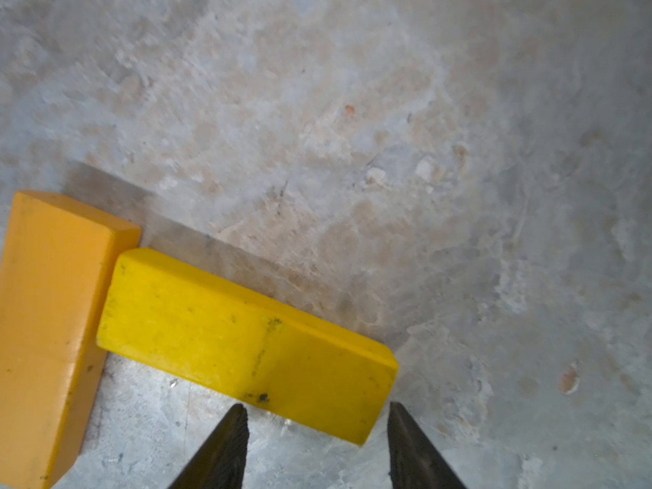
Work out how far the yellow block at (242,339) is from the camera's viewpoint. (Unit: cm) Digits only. 7.7
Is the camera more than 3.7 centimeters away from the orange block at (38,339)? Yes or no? Yes.
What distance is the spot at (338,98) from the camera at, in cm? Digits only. 9.4
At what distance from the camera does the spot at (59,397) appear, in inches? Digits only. 3.2
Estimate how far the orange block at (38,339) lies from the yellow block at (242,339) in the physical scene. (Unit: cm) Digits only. 6.6
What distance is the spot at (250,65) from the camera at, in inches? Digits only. 3.6
